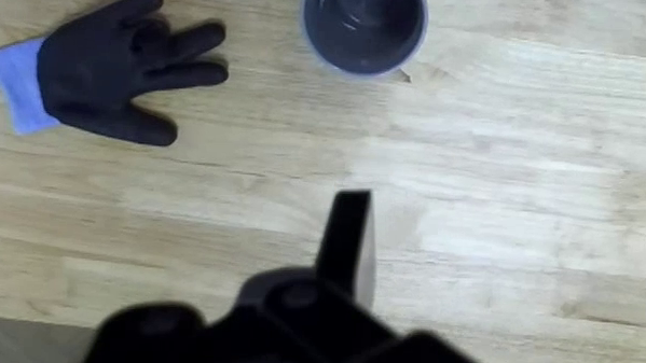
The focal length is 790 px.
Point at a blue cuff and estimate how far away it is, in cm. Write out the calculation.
Location: (9, 61)
Opposite edges: (12, 46), (37, 130)
Span in the image = √((37 - 12)² + (130 - 46)²) = 88 px
Actual span ≈ 7.1 cm
Distance from the camera = focal length × actual span / span in the image = 790 × 7.1 / 88 = 63.7 cm
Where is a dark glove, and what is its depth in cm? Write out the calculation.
Location: (114, 56)
Opposite edges: (15, 124), (222, 40)
Span in the image = √((222 - 15)² + (124 - 40)²) = 223 px
Actual span ≈ 18.8 cm
Distance from the camera = focal length × actual span / span in the image = 790 × 18.8 / 223 = 66.6 cm
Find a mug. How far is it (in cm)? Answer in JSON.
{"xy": [363, 11], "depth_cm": 62.0}
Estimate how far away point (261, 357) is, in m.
0.11
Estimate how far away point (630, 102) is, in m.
0.67
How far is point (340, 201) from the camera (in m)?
0.15
